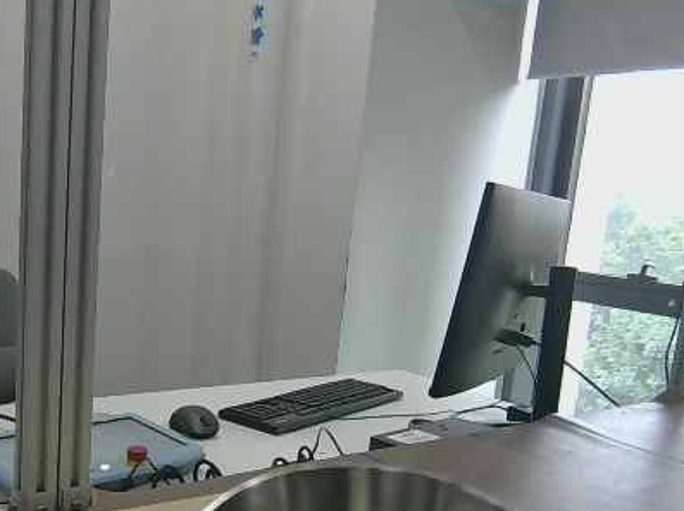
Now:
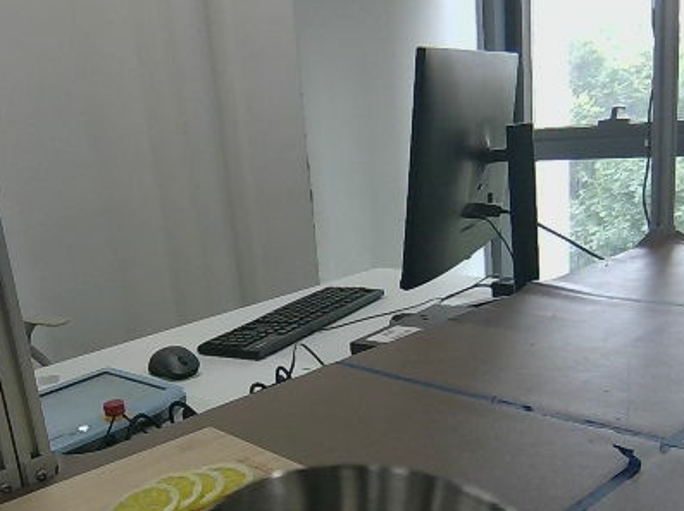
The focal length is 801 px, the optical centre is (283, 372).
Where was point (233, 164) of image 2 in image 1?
[276, 244]
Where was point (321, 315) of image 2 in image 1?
[341, 405]
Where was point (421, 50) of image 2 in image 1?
[490, 185]
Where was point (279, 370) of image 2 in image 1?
[303, 450]
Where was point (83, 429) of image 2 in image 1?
[104, 468]
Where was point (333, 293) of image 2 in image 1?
[354, 385]
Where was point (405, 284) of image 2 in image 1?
[433, 392]
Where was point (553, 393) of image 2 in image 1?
out of view
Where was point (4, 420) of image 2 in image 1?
[55, 445]
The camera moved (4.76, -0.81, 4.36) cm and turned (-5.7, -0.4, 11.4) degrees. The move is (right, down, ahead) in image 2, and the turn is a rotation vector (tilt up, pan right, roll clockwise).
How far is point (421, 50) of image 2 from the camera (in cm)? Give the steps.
Match in image 1: (490, 185)
Lens distortion: small
Without the rotation = (490, 185) rotated by (5.7, 0.4, -11.4) degrees = (452, 59)
Parallax in x = 452 - 421 = 31 px
Pixels from centre = 452 - 283 = 169 px
Depth = (focal length * move right - pixels from centre * move ahead) / parallax = (801 * 4.76 - 169 * 4.36) / 31 = (3812.76 - 736.84) / 31 = 3075.92 / 31 = 99.2 cm
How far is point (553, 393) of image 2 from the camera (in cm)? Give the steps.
Match in image 1: out of view, so can't triangulate
Depth by eye: about 78.7 cm
